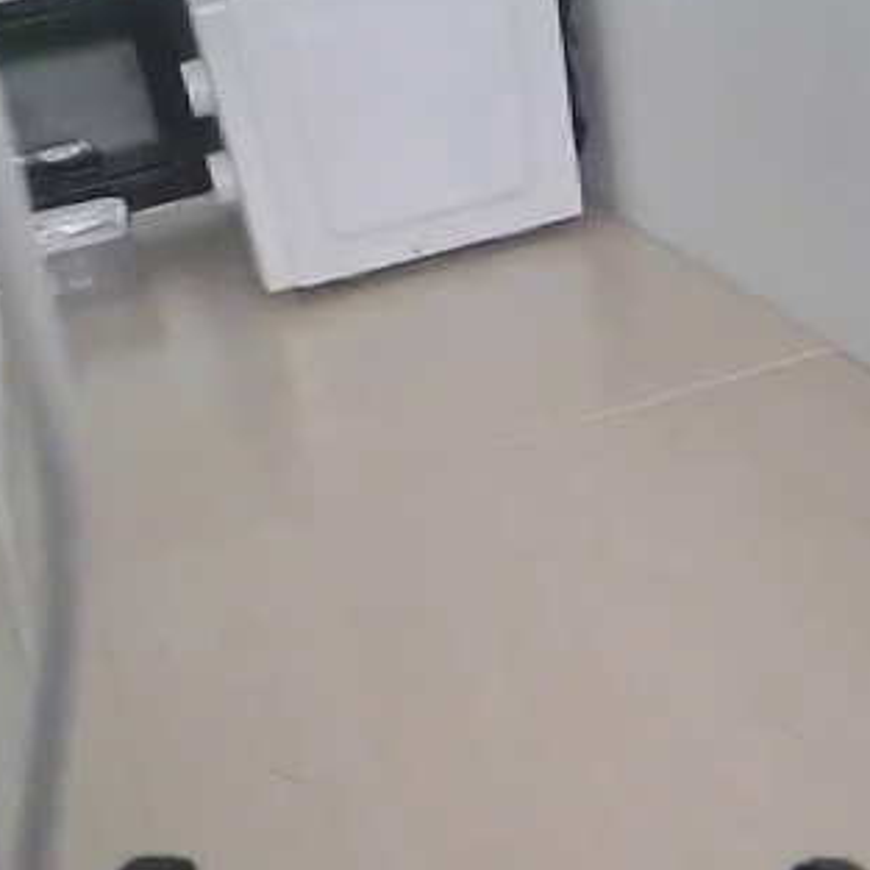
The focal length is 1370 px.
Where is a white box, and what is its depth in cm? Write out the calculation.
Pixel: (396, 104)
Opposite edges: (220, 130), (567, 83)
Size in the image = √((567 − 220)² + (130 − 83)²) = 350 px
Physical size ≈ 31.3 cm
Depth = focal length × physical size ÷ size in the image = 1370 × 31.3 ÷ 350 = 122.5 cm
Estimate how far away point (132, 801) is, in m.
0.637
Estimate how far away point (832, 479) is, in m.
0.783
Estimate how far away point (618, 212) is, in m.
1.296
